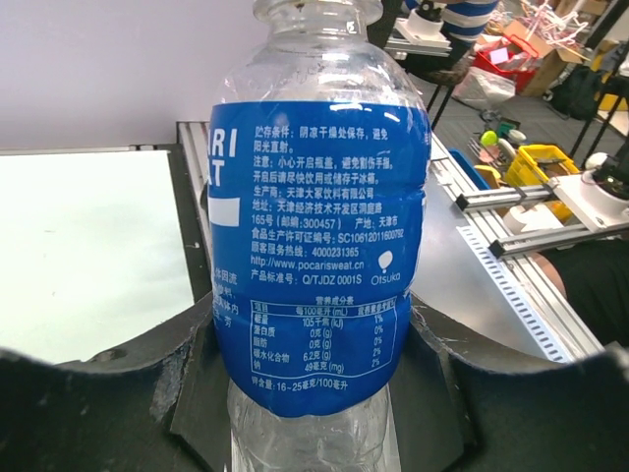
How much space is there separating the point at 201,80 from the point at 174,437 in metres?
0.72

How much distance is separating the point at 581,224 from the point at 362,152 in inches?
36.63

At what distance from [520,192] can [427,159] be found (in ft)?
2.83

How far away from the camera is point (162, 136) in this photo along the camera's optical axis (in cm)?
74.2

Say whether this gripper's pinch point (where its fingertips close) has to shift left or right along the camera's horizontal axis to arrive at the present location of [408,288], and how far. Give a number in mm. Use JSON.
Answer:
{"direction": "right", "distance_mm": 25}

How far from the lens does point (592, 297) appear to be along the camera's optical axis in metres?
0.79

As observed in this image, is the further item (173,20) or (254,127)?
(173,20)

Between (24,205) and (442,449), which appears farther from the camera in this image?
(24,205)

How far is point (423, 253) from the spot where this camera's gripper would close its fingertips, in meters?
0.57

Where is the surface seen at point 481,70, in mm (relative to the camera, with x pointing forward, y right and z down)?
(3062, 1311, -1355)

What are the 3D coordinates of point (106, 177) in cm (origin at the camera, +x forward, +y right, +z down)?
(61.8, -34.2, -10.0)

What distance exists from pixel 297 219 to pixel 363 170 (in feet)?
0.06

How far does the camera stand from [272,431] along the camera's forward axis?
3.94 inches

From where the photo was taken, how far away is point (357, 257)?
83mm

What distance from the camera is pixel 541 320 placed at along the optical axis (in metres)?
0.65

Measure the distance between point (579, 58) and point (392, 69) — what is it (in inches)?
158.14

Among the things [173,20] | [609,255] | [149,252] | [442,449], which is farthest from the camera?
[609,255]

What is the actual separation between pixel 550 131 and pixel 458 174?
9.155 feet

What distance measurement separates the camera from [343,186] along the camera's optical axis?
0.259 ft

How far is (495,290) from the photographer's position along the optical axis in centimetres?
66.9

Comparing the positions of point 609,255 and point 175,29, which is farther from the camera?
point 609,255

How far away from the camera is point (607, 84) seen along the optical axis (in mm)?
2839

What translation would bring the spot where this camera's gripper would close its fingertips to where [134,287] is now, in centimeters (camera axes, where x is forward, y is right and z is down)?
(35.8, -24.2, 4.7)

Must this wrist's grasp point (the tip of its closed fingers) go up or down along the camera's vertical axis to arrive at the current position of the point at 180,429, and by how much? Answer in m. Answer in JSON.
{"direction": "down", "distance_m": 0.019}

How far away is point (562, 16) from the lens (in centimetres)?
346.7

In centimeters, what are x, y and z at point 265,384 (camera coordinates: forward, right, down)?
(9.0, -1.2, 3.4)

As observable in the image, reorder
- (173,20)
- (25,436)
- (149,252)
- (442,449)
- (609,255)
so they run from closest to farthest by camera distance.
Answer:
1. (25,436)
2. (442,449)
3. (149,252)
4. (173,20)
5. (609,255)
